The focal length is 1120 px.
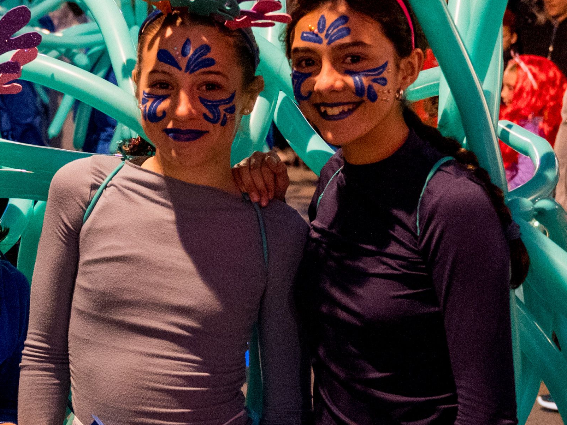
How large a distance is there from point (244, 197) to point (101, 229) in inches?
8.9

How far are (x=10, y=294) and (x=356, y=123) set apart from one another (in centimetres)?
67

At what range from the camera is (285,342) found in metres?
1.70

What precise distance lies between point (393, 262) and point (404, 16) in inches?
14.2

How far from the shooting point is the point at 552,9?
18.2 ft

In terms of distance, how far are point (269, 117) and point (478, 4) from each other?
47cm

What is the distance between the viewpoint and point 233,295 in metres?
1.67

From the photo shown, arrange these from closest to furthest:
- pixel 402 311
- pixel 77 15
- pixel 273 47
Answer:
pixel 402 311 < pixel 273 47 < pixel 77 15

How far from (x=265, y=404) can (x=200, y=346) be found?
14 centimetres

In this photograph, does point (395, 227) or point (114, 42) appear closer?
point (395, 227)

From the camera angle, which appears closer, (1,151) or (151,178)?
(151,178)

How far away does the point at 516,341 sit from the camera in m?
1.74

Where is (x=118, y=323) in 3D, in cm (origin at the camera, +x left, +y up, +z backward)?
(25, -17, -167)

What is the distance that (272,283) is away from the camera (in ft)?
5.53

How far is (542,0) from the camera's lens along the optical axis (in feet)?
20.7

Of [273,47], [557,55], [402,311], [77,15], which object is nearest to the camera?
[402,311]

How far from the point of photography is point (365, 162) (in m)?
1.66

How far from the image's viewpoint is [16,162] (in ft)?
6.79

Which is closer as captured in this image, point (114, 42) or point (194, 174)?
point (194, 174)

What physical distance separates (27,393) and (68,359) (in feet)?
0.29

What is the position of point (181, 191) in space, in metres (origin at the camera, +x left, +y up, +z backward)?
(0.16, 0.03, -1.70)

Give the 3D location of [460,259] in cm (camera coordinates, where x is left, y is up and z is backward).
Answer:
(-23, -6, -152)

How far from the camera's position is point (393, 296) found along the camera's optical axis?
1.58m
